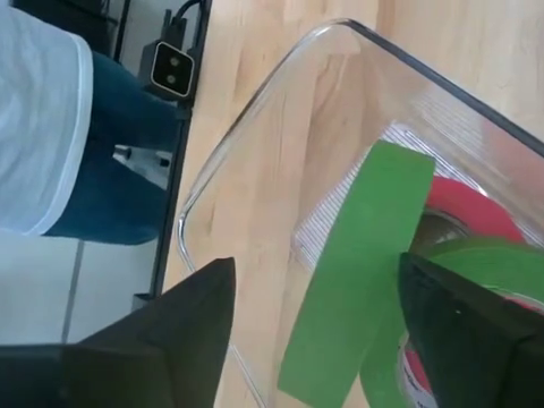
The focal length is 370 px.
Seen from the camera, which is farther off, the point at (220, 168) or the point at (349, 59)?
A. the point at (349, 59) B. the point at (220, 168)
Answer: B
Seen from the camera, which is farther off, the point at (5, 265) or the point at (54, 292)?
A. the point at (54, 292) B. the point at (5, 265)
Answer: B
Seen from the camera, which is farther off, the point at (287, 125) or the point at (85, 219)?
A. the point at (287, 125) B. the point at (85, 219)
Answer: B
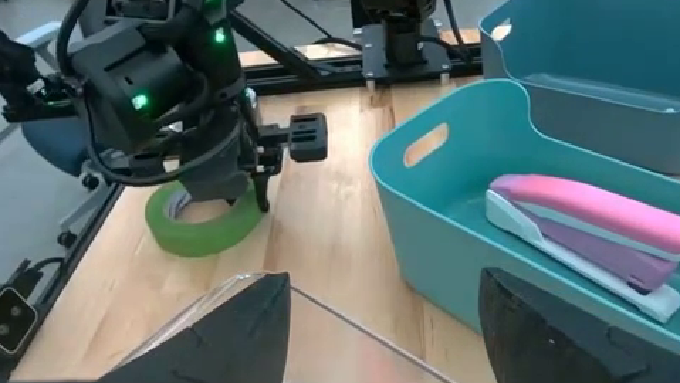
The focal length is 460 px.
Seen from the camera, which is farther off, the point at (422, 322) or the point at (193, 331)?
A. the point at (193, 331) B. the point at (422, 322)
Answer: B
Seen from the camera, which is farther off, the point at (161, 105) or the point at (574, 114)?
A. the point at (161, 105) B. the point at (574, 114)
Answer: B
Seen from the camera, which is farther off, the point at (117, 193) or the point at (631, 136)?
A. the point at (117, 193) B. the point at (631, 136)
Answer: A
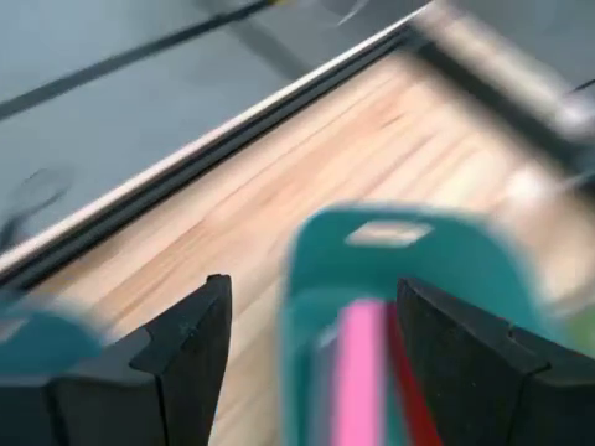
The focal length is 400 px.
Seen from the camera, which is farther off, the point at (412, 395) or the point at (110, 353)?
A. the point at (110, 353) B. the point at (412, 395)
Answer: B
Seen from the camera, which is farther off, the point at (243, 41) or the point at (213, 400)?
A. the point at (243, 41) B. the point at (213, 400)
Answer: A
Seen from the camera, which is farther off, the point at (404, 217) or the point at (192, 96)?
A. the point at (192, 96) B. the point at (404, 217)
Answer: A
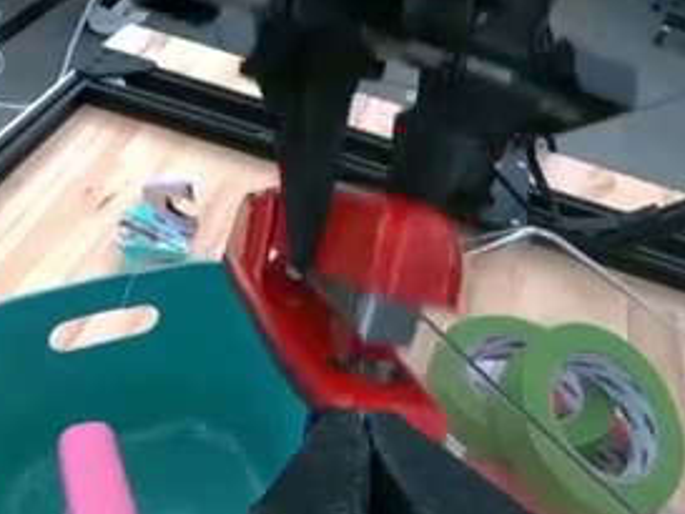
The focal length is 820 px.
Seen from the camera, which is farther off, the point at (467, 46) or the point at (156, 254)?
A. the point at (156, 254) B. the point at (467, 46)
Answer: A
Seen from the camera, which is farther off, the point at (244, 440) or the point at (345, 109)?
A. the point at (244, 440) B. the point at (345, 109)
Answer: A
Seen from the camera, which is farther off, the point at (638, 18) or the point at (6, 51)?
A. the point at (6, 51) B. the point at (638, 18)
Answer: B
